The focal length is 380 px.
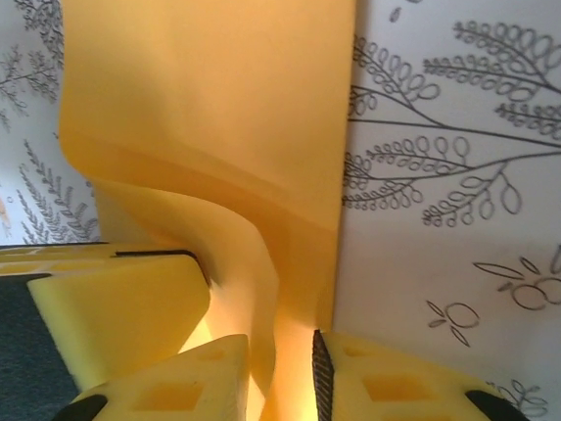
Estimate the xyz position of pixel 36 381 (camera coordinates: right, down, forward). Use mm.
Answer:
(-44, 31, 68)

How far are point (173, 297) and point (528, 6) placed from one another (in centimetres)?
8.7

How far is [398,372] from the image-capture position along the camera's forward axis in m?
0.07

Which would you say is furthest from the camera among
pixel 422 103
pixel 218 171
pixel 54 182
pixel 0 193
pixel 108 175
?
pixel 0 193

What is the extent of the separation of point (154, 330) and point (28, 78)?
11.2cm

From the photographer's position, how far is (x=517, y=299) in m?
0.07

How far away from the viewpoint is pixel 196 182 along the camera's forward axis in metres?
0.09

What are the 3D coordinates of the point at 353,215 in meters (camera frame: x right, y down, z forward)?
(0.015, 0.001, 0.081)

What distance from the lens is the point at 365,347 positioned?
0.08 metres

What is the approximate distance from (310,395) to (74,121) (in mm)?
102

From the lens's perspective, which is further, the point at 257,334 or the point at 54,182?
the point at 54,182

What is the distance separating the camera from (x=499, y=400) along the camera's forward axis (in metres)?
0.06

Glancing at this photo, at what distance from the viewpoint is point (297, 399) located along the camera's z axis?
0.331 ft

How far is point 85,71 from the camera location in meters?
0.10

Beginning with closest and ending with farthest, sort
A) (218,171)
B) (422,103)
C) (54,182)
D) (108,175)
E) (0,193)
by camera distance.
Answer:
(422,103) → (218,171) → (108,175) → (54,182) → (0,193)

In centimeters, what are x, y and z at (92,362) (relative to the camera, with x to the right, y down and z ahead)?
(-3.5, 2.8, 7.1)

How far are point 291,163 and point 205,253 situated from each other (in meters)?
0.04

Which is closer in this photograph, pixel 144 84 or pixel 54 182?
pixel 144 84

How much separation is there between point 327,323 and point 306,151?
41 millimetres

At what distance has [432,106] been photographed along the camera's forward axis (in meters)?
0.06

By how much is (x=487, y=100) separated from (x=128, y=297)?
7.6 centimetres

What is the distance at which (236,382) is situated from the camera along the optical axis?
7.0cm
